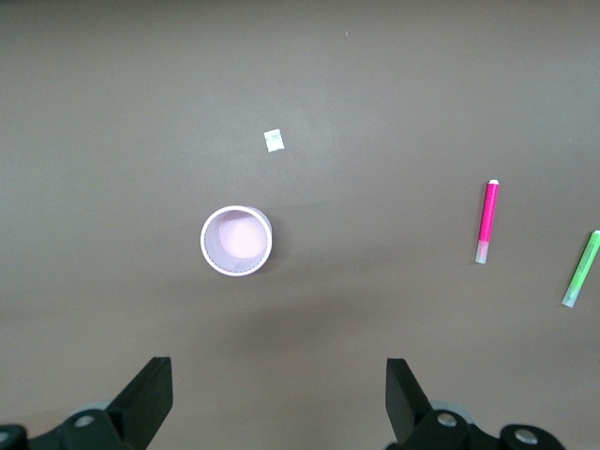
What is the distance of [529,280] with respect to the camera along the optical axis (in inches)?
22.98

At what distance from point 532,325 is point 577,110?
1.142ft

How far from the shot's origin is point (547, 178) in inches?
22.30

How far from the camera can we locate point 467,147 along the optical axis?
1.820 ft

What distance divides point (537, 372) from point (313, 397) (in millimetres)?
378

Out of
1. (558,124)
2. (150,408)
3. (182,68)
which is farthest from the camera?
(558,124)

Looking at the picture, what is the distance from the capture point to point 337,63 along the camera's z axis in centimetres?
53.2

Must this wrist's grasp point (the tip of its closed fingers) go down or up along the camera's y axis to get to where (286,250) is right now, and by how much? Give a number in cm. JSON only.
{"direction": "up", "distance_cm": 2.9}

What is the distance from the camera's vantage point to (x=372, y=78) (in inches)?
21.12

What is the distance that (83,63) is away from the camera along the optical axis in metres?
0.52

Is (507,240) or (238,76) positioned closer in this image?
(238,76)

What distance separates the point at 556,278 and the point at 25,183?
83.5 cm

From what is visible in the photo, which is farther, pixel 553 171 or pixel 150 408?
pixel 553 171

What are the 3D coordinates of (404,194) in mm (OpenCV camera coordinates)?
(156, -53, 558)

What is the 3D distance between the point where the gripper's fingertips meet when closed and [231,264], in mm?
346

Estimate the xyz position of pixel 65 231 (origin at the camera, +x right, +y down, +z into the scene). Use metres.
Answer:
(-0.356, 0.003, 0.540)

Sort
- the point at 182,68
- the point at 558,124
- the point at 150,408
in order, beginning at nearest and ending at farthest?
the point at 150,408
the point at 182,68
the point at 558,124

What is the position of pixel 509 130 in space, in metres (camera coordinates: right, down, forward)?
(0.318, -0.151, 0.555)

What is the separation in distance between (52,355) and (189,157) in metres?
0.38

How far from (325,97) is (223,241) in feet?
0.86

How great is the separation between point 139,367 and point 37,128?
0.39 metres

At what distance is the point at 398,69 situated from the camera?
1.761 feet

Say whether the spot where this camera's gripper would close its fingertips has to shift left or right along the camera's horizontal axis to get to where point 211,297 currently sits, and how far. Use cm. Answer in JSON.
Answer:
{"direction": "left", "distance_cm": 13.1}

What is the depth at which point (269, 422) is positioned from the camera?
59.0 centimetres

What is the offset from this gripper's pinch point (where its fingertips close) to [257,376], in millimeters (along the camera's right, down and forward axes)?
(-63, 174, 416)

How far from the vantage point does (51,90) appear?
517 mm

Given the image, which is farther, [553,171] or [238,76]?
[553,171]
